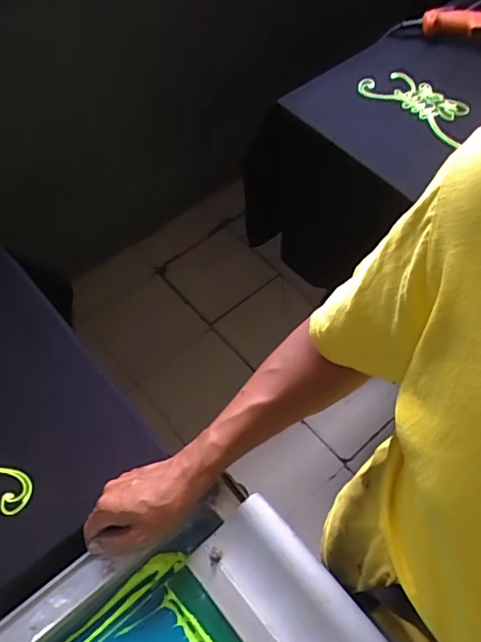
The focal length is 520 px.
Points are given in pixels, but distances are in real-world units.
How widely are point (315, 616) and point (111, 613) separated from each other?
0.197 metres

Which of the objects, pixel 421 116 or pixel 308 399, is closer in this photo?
pixel 308 399

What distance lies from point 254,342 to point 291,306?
0.163 metres

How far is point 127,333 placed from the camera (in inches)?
57.19

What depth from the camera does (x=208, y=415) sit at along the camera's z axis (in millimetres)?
1533

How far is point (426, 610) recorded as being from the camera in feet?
1.202

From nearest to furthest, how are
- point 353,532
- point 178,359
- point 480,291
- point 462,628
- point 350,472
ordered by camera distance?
point 480,291
point 462,628
point 353,532
point 350,472
point 178,359

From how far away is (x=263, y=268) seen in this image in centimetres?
168.6

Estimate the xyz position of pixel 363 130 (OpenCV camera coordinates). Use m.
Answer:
(0.203, -0.311, 0.873)

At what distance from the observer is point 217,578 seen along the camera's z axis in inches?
18.28

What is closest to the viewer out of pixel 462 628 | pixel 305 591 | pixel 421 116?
pixel 462 628

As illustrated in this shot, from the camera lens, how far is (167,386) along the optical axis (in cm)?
148.8

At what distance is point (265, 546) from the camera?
1.498 ft

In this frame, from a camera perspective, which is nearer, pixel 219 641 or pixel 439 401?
pixel 439 401

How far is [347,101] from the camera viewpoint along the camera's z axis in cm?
89.7

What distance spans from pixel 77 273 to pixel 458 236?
130.3cm

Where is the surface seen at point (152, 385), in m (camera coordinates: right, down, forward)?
(-0.250, 0.187, 1.469)

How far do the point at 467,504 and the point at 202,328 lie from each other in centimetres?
131.1

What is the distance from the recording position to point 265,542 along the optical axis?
457 mm

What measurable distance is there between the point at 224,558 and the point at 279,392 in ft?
0.539

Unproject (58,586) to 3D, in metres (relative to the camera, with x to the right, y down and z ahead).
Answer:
(-0.170, 0.249, 0.470)

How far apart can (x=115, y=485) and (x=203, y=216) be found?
4.671 ft

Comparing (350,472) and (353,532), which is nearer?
(353,532)
